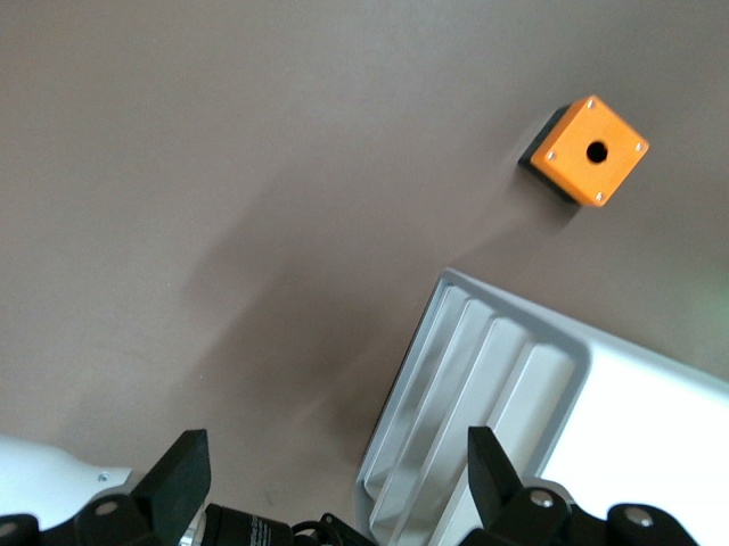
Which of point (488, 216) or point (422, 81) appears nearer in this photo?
point (422, 81)

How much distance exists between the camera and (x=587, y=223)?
1.580 feet

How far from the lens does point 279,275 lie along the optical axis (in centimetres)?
47.1

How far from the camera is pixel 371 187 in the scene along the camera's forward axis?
459 mm

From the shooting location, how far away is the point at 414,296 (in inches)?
19.10

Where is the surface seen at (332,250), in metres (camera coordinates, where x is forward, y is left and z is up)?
(0.469, 0.037, 0.025)

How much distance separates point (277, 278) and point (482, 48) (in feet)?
1.032

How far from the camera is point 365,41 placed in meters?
0.430

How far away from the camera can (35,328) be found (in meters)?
0.466

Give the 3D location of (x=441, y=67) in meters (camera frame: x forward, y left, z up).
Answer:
(0.440, -0.074, 0.208)

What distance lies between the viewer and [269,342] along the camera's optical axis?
485 mm

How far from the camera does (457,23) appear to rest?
43.2 cm

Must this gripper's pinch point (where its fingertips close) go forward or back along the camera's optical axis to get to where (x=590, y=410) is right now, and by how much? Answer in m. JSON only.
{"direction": "forward", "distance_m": 0.052}

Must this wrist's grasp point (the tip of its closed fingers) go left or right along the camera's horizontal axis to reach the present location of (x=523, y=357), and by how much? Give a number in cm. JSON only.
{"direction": "right", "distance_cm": 10.4}

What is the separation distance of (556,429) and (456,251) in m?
0.278

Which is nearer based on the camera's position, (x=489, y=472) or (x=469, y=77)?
(x=489, y=472)

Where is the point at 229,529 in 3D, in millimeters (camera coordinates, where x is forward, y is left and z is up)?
(280, 88, -163)

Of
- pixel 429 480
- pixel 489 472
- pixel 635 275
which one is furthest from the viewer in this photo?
pixel 635 275

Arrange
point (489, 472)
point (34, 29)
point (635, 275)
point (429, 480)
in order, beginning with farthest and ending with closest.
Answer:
point (635, 275), point (34, 29), point (429, 480), point (489, 472)

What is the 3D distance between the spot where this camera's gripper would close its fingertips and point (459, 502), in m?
0.139

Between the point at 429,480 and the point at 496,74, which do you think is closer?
the point at 429,480

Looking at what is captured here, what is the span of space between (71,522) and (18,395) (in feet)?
1.633

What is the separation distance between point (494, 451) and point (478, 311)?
0.235 m

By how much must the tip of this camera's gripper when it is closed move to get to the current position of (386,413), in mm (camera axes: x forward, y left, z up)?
(332, -33, -97)

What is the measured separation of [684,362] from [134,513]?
0.610 meters

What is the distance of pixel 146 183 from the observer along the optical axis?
443 mm

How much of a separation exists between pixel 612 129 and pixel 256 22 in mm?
350
